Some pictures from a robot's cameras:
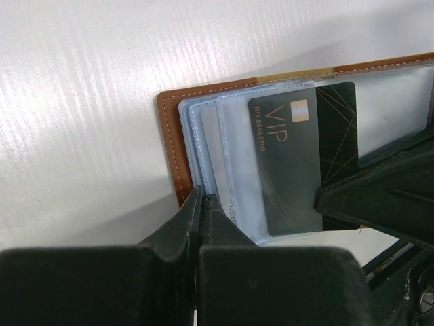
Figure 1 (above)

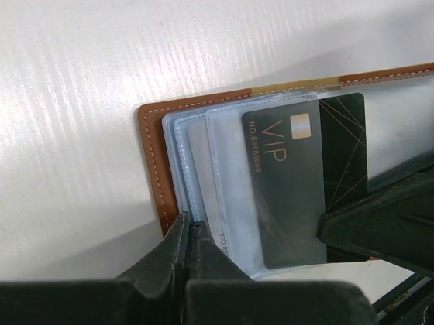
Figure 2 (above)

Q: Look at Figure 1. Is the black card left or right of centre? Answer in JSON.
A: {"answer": "right"}
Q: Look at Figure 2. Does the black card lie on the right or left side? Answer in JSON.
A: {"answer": "right"}
